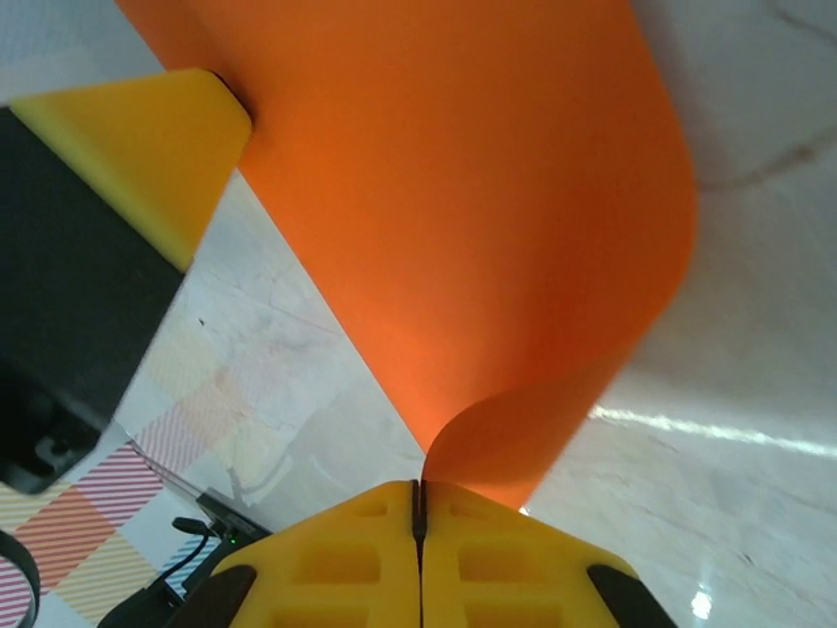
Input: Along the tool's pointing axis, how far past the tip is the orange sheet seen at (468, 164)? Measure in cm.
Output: 1.9 cm
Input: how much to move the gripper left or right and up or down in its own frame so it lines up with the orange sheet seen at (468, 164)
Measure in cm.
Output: right by 0.8 cm, then up by 5.8 cm
